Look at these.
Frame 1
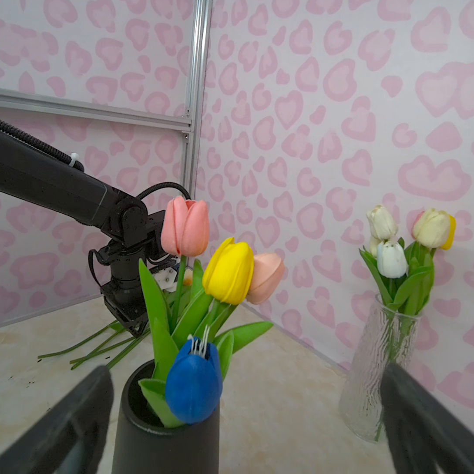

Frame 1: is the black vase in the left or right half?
Left.
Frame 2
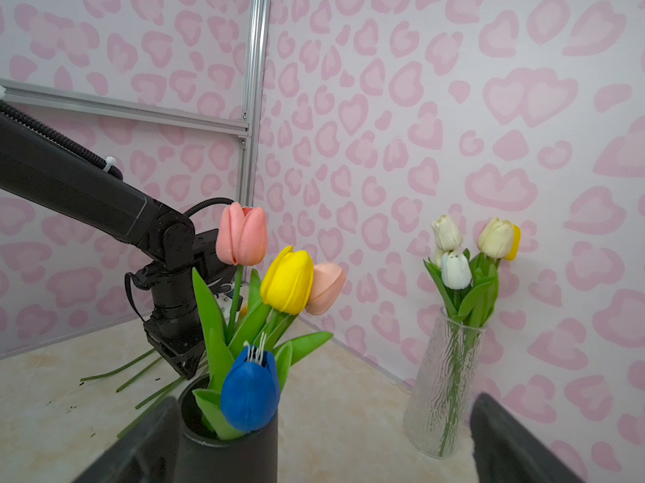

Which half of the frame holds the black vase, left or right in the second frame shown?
Left.
